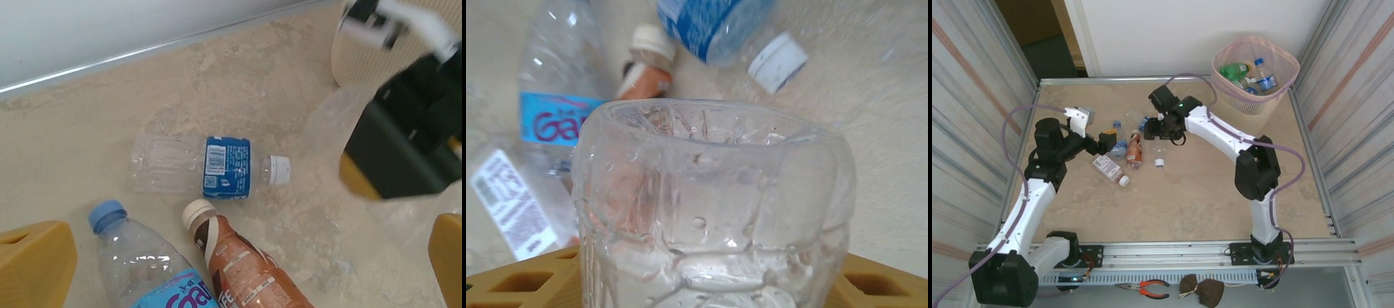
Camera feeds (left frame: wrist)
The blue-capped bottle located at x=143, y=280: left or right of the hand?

left

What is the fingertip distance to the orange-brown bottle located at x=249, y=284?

8.3 in

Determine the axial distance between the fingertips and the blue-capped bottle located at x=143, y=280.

4.7 in

